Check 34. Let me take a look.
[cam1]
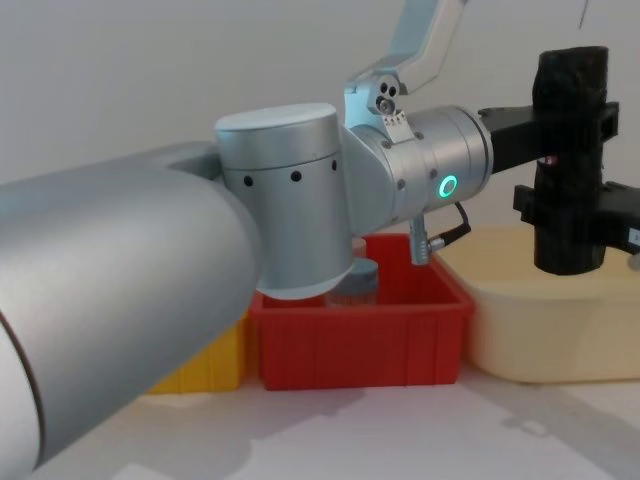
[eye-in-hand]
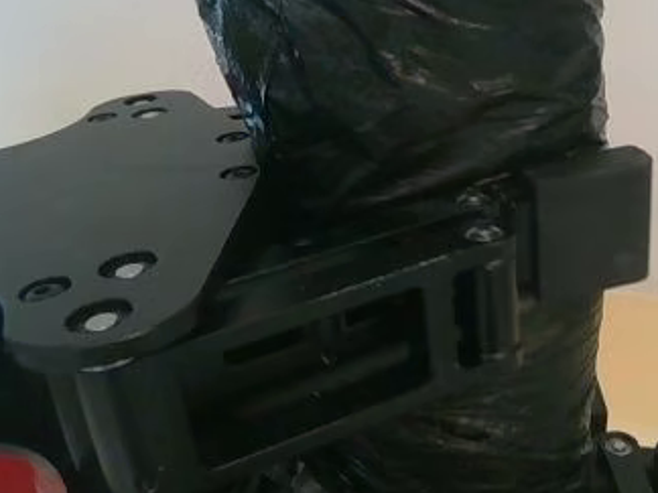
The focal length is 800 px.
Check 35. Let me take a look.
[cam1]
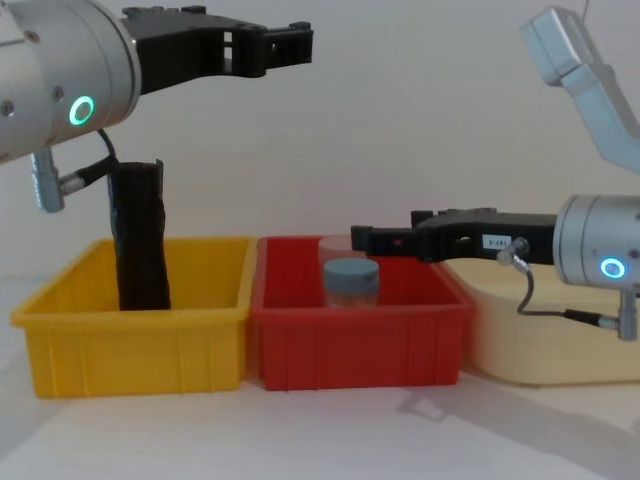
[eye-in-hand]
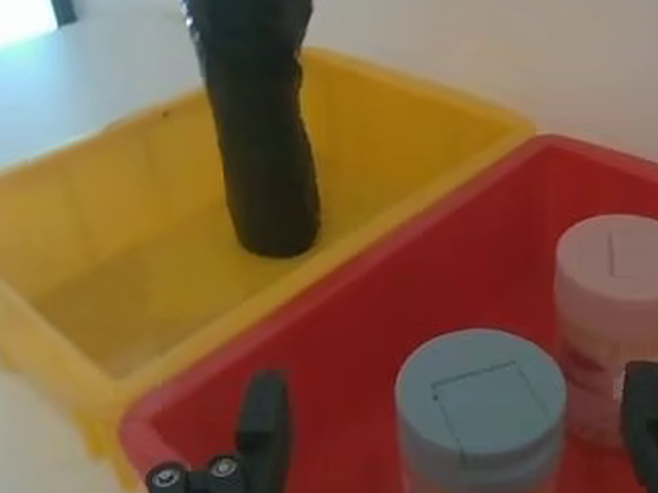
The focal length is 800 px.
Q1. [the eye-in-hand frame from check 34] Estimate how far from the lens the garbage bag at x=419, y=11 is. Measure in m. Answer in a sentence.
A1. The depth is 0.093 m.

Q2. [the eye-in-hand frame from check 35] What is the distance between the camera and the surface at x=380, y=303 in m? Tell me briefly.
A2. Roughly 0.320 m from the viewpoint.

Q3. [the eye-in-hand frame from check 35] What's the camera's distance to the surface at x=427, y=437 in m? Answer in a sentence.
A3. It's roughly 0.216 m from the lens.

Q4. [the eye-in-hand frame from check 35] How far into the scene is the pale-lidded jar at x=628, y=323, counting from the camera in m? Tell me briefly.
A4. Approximately 0.260 m.

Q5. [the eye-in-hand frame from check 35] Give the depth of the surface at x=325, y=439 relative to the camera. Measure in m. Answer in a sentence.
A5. Its depth is about 0.320 m.

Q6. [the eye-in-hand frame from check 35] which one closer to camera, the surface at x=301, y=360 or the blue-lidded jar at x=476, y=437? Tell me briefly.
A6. The blue-lidded jar at x=476, y=437, by the look of it.

